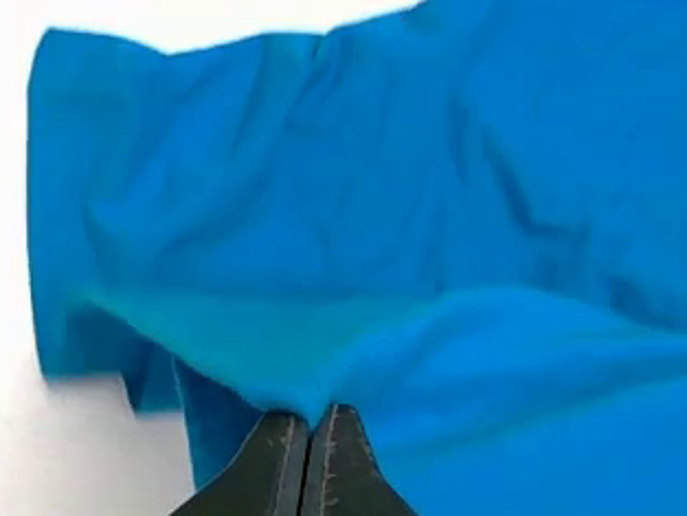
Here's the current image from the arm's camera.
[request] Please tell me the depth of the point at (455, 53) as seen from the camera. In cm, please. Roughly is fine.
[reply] 42
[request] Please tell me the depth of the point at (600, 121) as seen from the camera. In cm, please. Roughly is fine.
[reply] 43
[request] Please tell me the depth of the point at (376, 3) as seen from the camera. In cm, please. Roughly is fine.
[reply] 43
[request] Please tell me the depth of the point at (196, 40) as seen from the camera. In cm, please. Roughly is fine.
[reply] 41
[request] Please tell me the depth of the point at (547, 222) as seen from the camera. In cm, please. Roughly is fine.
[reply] 41
